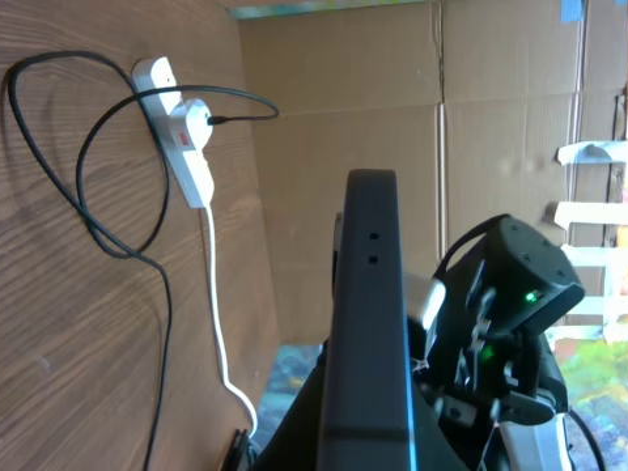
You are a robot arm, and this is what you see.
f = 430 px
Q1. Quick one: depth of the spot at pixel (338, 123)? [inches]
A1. 39.2 in from the camera.

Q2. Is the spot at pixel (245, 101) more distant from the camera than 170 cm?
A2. Nope.

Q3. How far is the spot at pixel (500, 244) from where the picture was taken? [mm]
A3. Maybe 245 mm.

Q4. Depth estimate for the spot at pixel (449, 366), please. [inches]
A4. 8.8 in.

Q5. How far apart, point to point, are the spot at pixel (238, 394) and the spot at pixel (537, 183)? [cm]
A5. Around 81.1 cm, point to point.

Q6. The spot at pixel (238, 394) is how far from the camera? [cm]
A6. Somewhere near 75.3 cm.

